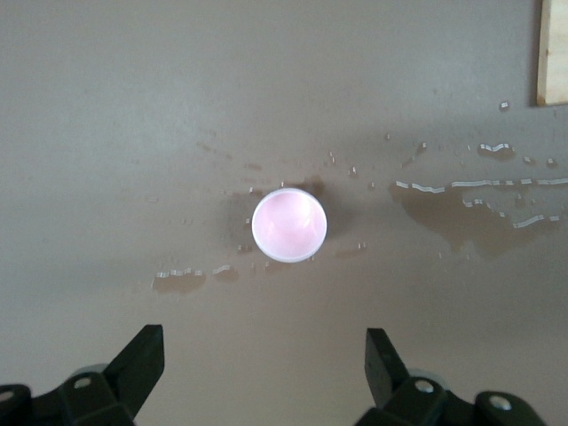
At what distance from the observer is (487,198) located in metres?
0.434

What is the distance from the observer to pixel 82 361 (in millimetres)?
493

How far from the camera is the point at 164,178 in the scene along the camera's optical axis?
1.400ft

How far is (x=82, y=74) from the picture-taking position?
0.395 m

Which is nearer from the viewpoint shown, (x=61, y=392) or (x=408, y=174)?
(x=61, y=392)

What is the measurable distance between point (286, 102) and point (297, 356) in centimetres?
34.6

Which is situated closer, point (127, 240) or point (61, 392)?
point (61, 392)

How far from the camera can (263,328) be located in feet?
1.575

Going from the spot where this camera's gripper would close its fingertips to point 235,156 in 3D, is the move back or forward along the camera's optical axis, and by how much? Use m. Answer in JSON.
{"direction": "forward", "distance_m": 0.256}

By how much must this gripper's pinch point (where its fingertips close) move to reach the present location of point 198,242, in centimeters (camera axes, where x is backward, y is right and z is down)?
(-28.4, -10.5, -2.9)

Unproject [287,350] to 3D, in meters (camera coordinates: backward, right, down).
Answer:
(-0.489, 0.000, 0.190)

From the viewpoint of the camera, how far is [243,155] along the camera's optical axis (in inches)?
16.52

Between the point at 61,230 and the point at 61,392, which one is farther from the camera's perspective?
the point at 61,230

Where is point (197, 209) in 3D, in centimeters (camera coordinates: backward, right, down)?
(-43.7, -11.3, -1.0)

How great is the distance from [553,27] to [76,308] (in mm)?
680

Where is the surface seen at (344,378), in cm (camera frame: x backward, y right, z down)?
(-50.1, 8.5, 23.7)

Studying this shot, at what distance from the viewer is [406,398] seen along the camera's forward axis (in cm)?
9.9

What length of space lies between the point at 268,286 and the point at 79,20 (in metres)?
0.384

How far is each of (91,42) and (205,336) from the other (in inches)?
15.53

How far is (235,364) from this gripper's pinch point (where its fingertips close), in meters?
0.368

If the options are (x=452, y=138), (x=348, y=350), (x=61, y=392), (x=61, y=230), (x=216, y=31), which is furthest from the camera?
(x=348, y=350)

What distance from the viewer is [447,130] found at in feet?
1.354

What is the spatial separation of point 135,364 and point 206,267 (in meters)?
0.339

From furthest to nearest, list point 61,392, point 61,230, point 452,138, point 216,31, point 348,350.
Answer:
point 348,350, point 61,230, point 452,138, point 216,31, point 61,392

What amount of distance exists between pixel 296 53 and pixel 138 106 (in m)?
0.196

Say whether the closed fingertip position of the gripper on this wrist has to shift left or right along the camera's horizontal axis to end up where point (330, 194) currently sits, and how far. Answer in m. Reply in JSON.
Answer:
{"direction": "right", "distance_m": 0.065}

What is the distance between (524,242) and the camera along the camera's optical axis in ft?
1.473
